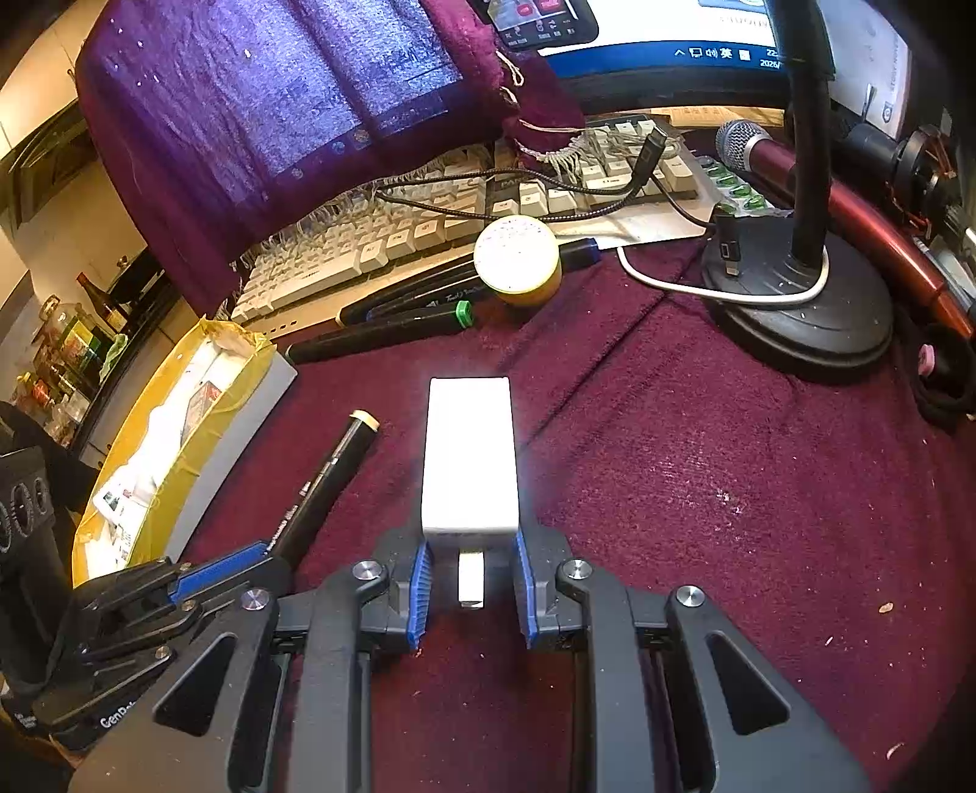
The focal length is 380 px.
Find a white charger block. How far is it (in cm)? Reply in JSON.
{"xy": [469, 502], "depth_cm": 8.7}
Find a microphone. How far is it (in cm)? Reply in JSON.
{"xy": [743, 144], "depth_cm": 16.2}
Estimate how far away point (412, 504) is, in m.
0.146
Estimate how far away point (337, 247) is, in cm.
28.9
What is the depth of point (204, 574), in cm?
12.0
